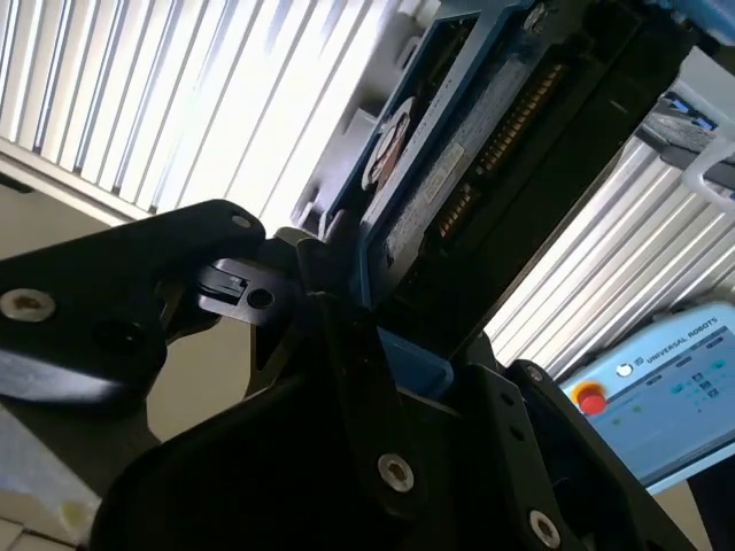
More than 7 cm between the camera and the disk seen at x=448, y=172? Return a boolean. True
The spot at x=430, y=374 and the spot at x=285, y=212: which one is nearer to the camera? The spot at x=430, y=374
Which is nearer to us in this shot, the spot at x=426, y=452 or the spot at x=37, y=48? The spot at x=426, y=452
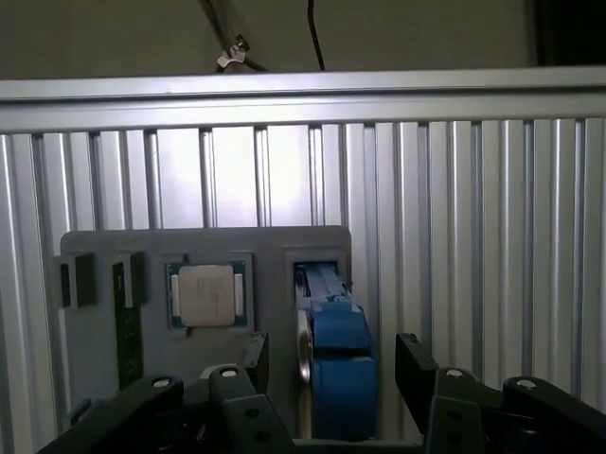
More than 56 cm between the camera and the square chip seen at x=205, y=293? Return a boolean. False
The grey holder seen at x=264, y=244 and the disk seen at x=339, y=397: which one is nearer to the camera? The disk
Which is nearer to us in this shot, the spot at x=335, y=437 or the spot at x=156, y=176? The spot at x=335, y=437
